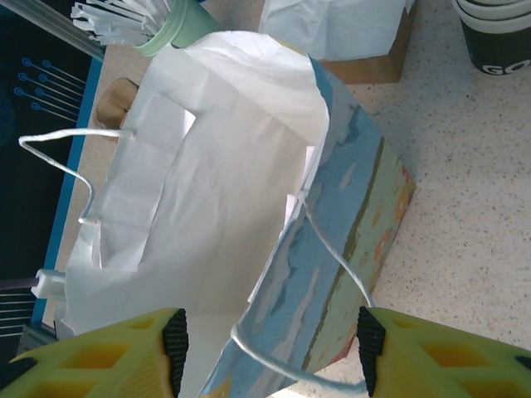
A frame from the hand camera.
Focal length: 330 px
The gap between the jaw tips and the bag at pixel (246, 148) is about 233 mm.
